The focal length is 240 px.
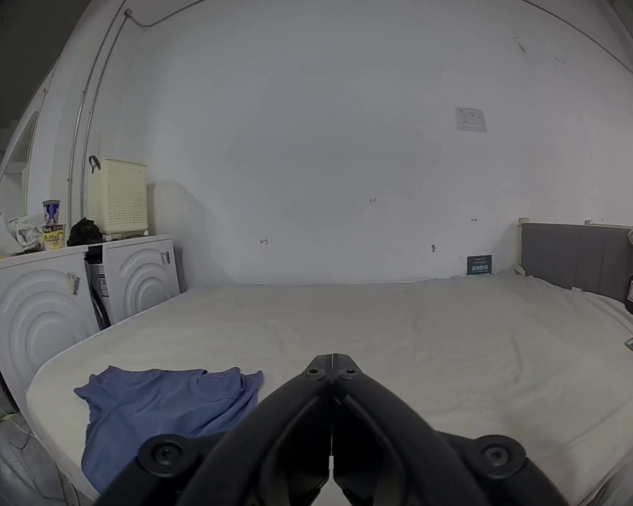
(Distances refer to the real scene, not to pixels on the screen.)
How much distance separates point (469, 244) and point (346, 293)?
800 mm

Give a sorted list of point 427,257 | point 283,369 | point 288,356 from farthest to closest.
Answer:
1. point 427,257
2. point 288,356
3. point 283,369

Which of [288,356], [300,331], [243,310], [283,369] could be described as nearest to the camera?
[283,369]

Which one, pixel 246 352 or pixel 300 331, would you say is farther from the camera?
pixel 300 331

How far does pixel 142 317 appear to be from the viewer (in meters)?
0.802

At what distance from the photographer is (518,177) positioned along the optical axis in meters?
1.084

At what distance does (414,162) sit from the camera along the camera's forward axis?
1.198 m

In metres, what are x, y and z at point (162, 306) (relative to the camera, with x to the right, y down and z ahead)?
(-0.717, 0.249, 0.940)

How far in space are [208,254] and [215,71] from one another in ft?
4.382

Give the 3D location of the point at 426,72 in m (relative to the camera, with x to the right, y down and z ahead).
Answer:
(0.671, -1.133, 1.096)

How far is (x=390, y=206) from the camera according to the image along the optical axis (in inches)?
49.20

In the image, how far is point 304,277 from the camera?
4.490 feet

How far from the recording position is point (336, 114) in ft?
4.033

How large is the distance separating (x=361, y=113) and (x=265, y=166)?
0.640m

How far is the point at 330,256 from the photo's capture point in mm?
1333

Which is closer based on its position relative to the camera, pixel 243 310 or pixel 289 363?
pixel 289 363

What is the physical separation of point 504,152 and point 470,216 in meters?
0.509

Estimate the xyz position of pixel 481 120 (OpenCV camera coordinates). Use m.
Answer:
(1.009, -0.829, 1.085)

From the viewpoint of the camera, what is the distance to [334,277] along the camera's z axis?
1.342m

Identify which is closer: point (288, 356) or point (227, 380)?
point (227, 380)

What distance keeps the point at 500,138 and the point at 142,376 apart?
1986mm

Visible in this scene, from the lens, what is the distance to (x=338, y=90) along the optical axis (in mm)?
1206

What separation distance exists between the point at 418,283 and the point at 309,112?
1146 mm
